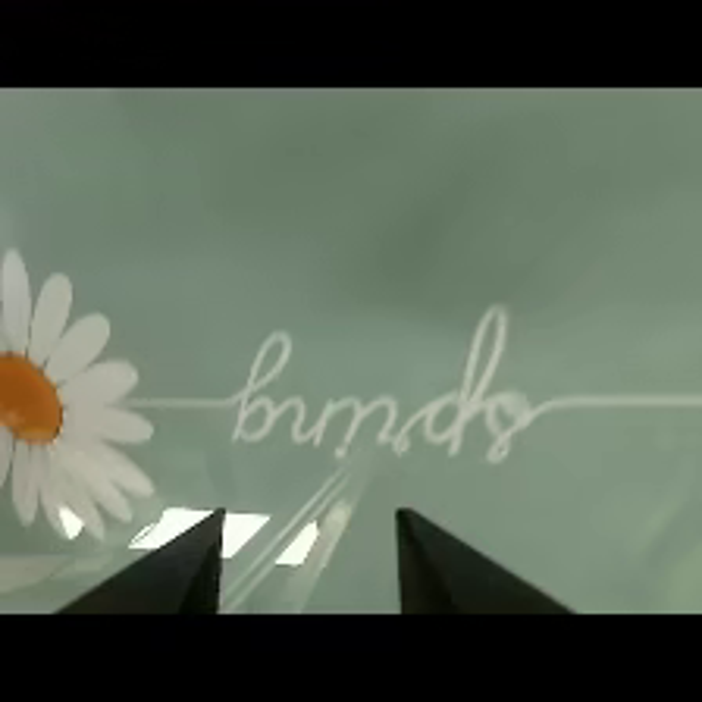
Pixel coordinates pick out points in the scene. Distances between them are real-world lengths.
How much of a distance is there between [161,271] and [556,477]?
5.65 inches

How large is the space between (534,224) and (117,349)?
0.15 meters

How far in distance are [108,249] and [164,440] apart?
7.4 centimetres

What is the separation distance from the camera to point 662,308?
182 mm

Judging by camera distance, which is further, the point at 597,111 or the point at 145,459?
the point at 145,459

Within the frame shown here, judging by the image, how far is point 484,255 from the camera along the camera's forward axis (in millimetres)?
195

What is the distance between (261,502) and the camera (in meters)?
0.27

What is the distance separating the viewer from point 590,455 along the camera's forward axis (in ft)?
0.67

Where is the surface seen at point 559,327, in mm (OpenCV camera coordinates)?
(69, -17, 194)

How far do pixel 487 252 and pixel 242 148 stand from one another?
7.9 cm

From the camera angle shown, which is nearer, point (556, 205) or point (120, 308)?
point (556, 205)

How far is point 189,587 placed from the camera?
0.501 ft

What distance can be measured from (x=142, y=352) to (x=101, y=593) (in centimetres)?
13.7

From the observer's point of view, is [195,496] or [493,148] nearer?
[493,148]

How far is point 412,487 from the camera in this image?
23.4 centimetres

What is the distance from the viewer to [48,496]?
31.9 centimetres

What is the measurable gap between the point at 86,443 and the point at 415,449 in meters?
0.14

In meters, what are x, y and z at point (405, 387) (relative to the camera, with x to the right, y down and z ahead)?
(0.031, -0.001, 0.221)

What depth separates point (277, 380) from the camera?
0.24 meters

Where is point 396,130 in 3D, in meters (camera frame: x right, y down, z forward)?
(0.025, -0.070, 0.193)

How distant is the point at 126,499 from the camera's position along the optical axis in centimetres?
29.7
